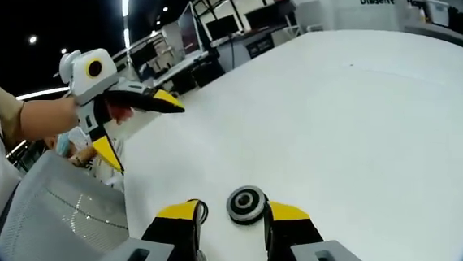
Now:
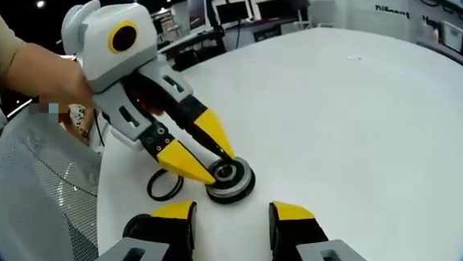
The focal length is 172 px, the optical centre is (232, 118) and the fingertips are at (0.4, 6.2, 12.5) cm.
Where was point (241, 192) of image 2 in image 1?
[259, 215]
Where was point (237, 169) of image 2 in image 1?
[253, 197]
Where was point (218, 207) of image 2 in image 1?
[240, 228]
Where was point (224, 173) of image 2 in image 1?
[243, 201]
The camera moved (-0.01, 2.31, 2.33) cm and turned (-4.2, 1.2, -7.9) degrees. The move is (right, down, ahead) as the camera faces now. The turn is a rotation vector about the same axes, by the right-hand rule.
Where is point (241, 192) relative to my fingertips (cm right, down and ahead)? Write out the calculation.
In image 1: (259, 215)
Lens distortion: too large to triangulate
Depth ≈ 12.7 cm
Right of the camera ≈ 0.7 cm
Down from the camera ≈ 5.9 cm
From the fingertips = (right, down, depth) - fingertips = (0.7, 5.9, 12.7) - (0.4, 6.2, 12.5) = (0.3, -0.3, 0.2) cm
Would closing now pinch that exact spot? yes
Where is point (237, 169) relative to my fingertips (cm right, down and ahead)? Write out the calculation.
In image 1: (253, 197)
Lens distortion: too large to triangulate
Depth ≈ 13.9 cm
Right of the camera ≈ 0.4 cm
Down from the camera ≈ 4.3 cm
From the fingertips = (right, down, depth) - fingertips = (0.4, 4.3, 13.9) - (0.4, 6.2, 12.5) = (0.0, -1.9, 1.4) cm
Would closing now pinch that exact spot? no
